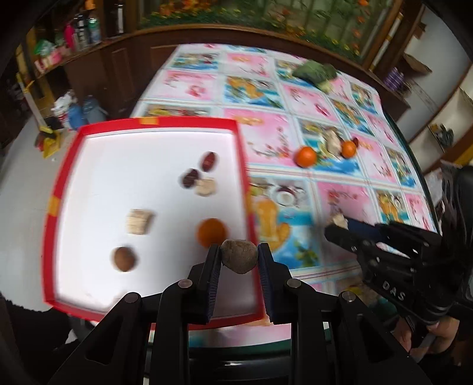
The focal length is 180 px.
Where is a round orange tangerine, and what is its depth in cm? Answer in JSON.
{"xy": [210, 230], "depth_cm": 17.9}
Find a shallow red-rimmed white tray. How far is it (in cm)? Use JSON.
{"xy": [120, 166], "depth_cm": 20.9}
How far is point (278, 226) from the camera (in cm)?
22.5
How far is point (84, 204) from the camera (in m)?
0.17
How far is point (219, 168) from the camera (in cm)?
24.0
